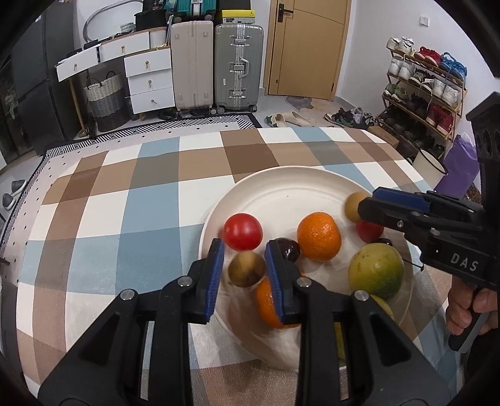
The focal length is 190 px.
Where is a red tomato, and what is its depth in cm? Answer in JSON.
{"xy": [242, 233], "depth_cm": 16.7}
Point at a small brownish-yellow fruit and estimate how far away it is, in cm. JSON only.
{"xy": [351, 205], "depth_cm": 18.3}
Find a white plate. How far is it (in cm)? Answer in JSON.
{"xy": [280, 196], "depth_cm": 23.0}
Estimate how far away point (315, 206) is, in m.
0.23
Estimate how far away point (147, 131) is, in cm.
134.5
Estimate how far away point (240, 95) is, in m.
1.49
